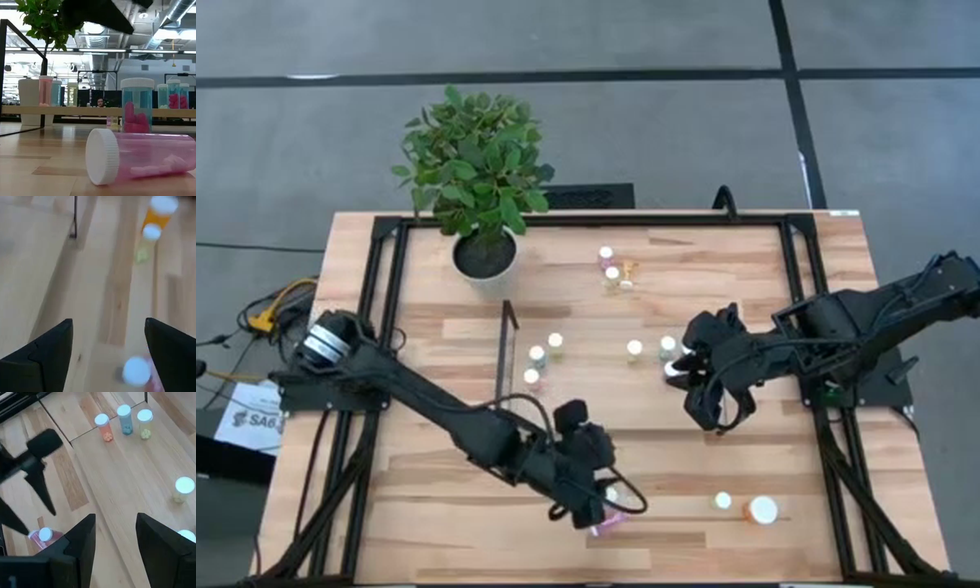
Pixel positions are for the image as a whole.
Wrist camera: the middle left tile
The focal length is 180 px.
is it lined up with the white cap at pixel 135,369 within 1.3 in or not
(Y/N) N
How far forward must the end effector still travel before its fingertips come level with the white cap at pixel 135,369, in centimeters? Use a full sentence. The approach-axis offset between the TCP and the white cap at pixel 135,369 is 4.0 cm.
